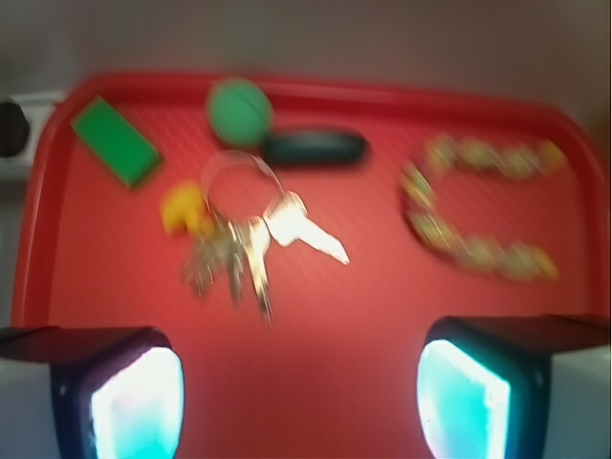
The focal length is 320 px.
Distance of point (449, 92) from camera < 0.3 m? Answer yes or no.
Yes.
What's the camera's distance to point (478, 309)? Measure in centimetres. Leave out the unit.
21
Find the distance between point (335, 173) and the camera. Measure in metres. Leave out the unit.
0.22
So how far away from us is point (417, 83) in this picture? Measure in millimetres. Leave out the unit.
226
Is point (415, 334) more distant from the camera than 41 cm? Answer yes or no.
No.
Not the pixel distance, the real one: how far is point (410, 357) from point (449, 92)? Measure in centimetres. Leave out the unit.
19
